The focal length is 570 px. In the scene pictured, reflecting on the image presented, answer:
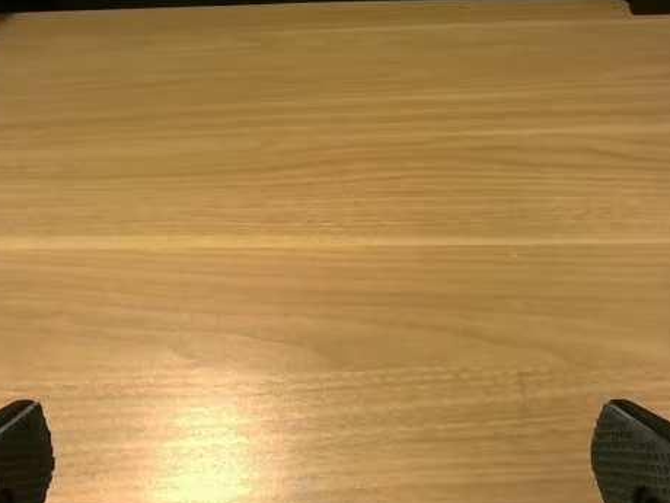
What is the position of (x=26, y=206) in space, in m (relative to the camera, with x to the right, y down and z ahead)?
(-0.191, -0.028, 0.344)

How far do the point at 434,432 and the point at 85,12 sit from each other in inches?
21.97

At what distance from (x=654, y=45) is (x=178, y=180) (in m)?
0.40

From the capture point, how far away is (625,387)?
244mm

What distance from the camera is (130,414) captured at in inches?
9.41

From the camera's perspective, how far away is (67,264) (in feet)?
1.00

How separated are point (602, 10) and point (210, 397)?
19.87 inches

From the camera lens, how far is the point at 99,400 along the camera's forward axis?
9.61 inches

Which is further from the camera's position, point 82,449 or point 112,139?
point 112,139

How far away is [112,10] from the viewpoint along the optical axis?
1.896 feet

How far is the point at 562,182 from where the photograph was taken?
0.35 m

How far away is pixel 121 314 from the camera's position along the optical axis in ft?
0.92

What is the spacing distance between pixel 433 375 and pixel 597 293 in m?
0.10

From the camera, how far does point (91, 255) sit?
31.1 cm

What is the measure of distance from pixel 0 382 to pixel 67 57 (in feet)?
1.15

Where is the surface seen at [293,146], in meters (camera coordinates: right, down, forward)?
(-0.028, -0.071, 0.383)

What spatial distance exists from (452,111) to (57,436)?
320mm

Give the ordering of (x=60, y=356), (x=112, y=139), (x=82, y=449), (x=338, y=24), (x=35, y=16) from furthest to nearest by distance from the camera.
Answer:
(x=35, y=16) → (x=338, y=24) → (x=112, y=139) → (x=60, y=356) → (x=82, y=449)

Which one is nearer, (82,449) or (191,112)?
(82,449)

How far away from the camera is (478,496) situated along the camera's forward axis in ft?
0.70

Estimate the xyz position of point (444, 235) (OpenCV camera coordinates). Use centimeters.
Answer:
(6.0, -0.9, 31.5)

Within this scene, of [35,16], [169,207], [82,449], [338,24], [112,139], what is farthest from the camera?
[35,16]

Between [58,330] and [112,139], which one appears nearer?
[58,330]
